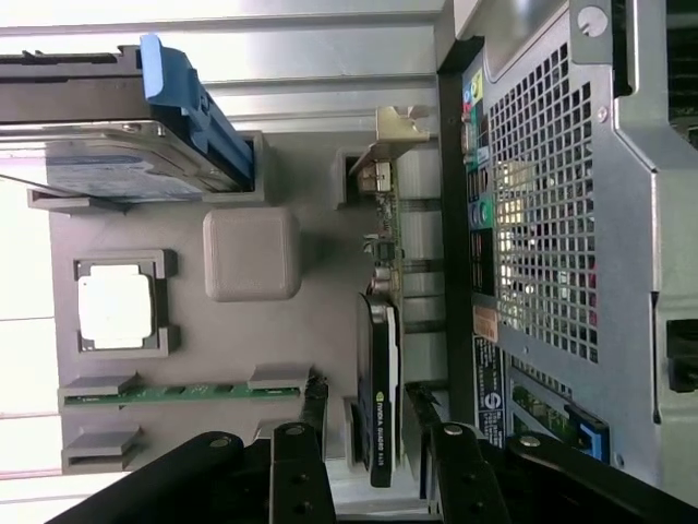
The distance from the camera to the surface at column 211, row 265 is 0.133 metres.
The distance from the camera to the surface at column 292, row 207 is 0.270 metres.
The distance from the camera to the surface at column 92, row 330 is 0.254 metres.
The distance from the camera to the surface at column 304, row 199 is 0.271 metres.
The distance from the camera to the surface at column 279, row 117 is 0.273 metres.
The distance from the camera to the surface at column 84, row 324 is 0.253 metres.
